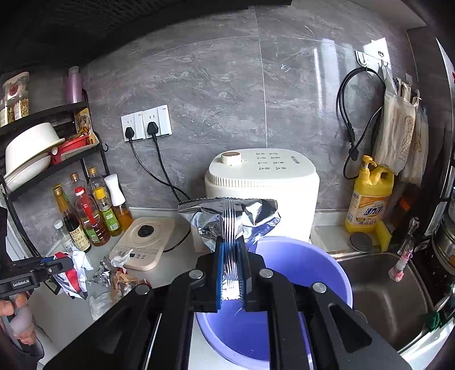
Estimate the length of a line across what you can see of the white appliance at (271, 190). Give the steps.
Physical size ≈ 18.3 cm
Endpoints: (204, 180), (316, 198)
Apparent size = sqrt((316 - 204)^2 + (198 - 180)^2) = 113 px
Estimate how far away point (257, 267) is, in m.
0.089
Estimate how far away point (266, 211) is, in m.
0.136
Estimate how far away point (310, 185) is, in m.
0.239
